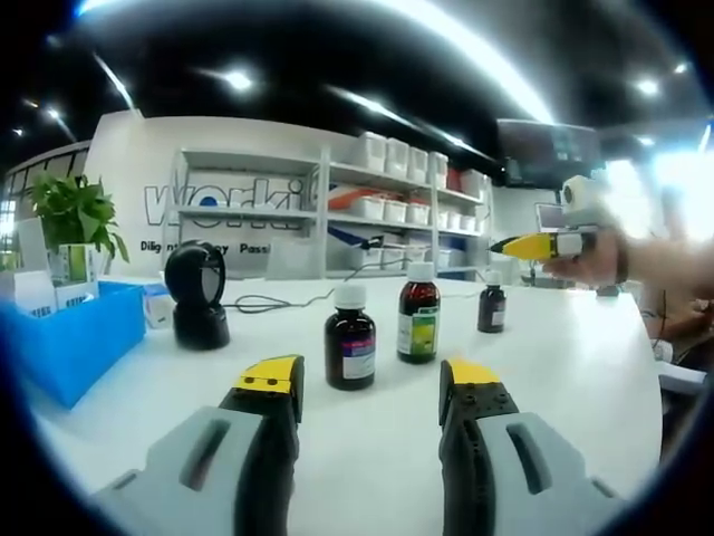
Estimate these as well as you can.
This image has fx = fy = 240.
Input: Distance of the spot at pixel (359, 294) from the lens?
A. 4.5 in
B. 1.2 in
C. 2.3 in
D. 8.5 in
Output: D
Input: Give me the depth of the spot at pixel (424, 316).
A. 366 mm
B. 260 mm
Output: B
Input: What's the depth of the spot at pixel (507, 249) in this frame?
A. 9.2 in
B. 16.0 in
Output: A
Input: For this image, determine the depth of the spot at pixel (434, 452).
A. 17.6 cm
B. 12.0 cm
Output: B
